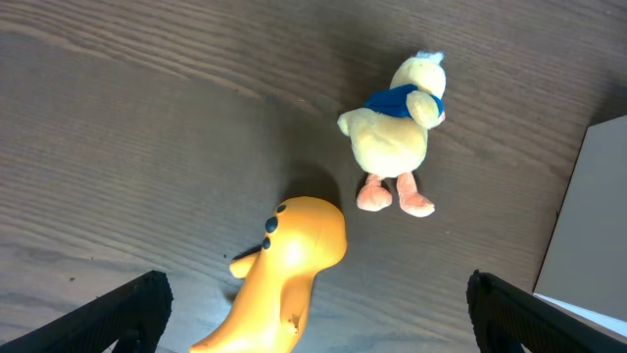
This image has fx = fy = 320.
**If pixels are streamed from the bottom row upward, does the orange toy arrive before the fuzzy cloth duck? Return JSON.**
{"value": "yes"}

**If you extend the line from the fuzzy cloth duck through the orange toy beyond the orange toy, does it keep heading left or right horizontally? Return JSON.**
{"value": "left"}

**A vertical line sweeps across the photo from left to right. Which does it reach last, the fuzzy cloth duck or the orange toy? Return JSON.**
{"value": "the fuzzy cloth duck"}

